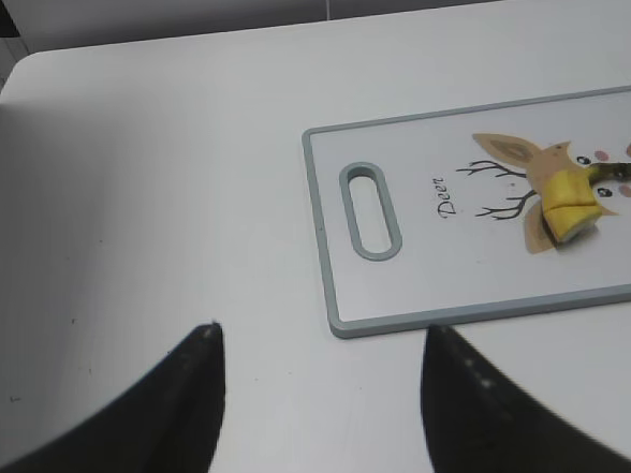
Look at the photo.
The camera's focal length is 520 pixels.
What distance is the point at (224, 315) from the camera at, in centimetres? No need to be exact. 40 centimetres or so.
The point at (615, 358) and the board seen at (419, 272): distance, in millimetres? ~141 millimetres
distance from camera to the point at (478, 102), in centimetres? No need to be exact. Depth: 53 centimetres.
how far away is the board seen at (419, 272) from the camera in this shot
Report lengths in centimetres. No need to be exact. Roughly 41 centimetres.
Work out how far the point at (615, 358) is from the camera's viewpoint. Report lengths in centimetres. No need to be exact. 36 centimetres or so.
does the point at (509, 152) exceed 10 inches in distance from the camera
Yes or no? yes
